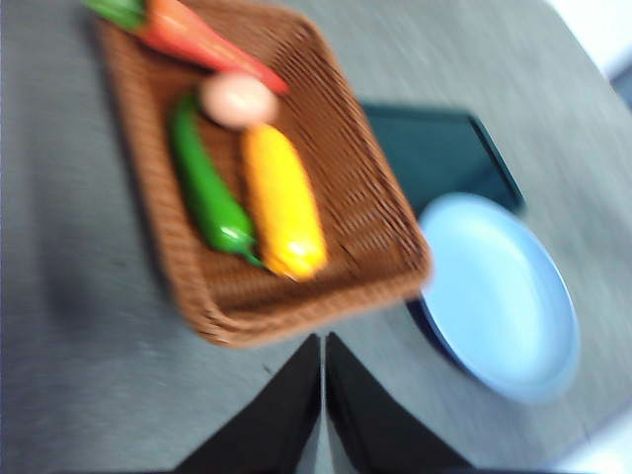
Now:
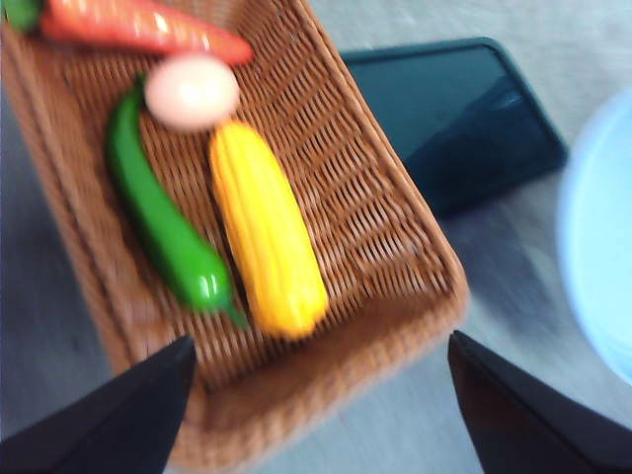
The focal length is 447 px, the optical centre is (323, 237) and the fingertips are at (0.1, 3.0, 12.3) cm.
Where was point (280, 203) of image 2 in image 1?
[295, 183]
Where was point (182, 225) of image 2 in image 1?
[220, 187]
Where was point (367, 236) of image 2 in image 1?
[360, 227]
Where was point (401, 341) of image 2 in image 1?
[377, 290]
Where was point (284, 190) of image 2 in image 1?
[299, 176]
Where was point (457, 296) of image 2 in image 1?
[425, 269]
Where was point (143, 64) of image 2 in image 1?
[199, 78]
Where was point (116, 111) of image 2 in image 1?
[178, 105]
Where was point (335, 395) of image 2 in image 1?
[327, 312]
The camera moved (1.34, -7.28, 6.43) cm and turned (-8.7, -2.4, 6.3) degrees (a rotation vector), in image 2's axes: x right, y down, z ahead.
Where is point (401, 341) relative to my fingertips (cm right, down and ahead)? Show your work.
In image 1: (377, 290)
Lens distortion: small
Without the rotation = (377, 290) rotated by (8.7, 2.4, -6.3) degrees = (398, 215)
Parallax in y = 215 - 341 = -126 px
Pixels from centre = 215 - 237 = -22 px
Depth = (focal length * move down - pixels from centre * move ahead) / parallax = (447 * (-7.28) - (-22) * 6.43) / (-126) = (-3254.16 - (-141.46)) / (-126) = -3112.7 / (-126) = 24.7 cm
Right of the camera = (x - centre x) * depth / focal length = (401 - 323) * 24.7 / 447 = 4.3 cm
Down from the camera = (y - centre y) * depth / focal length = (341 - 237) * 24.7 / 447 = 5.7 cm
From the fingertips = (right, down, depth) - fingertips = (4.3, 5.7, 24.7) - (0.1, 3.0, 12.3) = (4.2, 2.7, 12.4) cm
Would closing now pinch that exact spot? no
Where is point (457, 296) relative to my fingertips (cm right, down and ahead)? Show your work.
In image 1: (425, 269)
Lens distortion: small
Without the rotation = (425, 269) rotated by (8.7, 2.4, -6.3) degrees = (444, 188)
Parallax in y = 188 - 296 = -108 px
Pixels from centre = 188 - 237 = -49 px
Depth = (focal length * move down - pixels from centre * move ahead) / parallax = (447 * (-7.28) - (-49) * 6.43) / (-108) = (-3254.16 - (-315.07)) / (-108) = -2939.09 / (-108) = 27.2 cm
Right of the camera = (x - centre x) * depth / focal length = (457 - 323) * 27.2 / 447 = 8.2 cm
Down from the camera = (y - centre y) * depth / focal length = (296 - 237) * 27.2 / 447 = 3.6 cm
From the fingertips = (right, down, depth) - fingertips = (8.2, 3.6, 27.2) - (0.1, 3.0, 12.3) = (8.1, 0.6, 14.9) cm
Would closing now pinch that exact spot? no
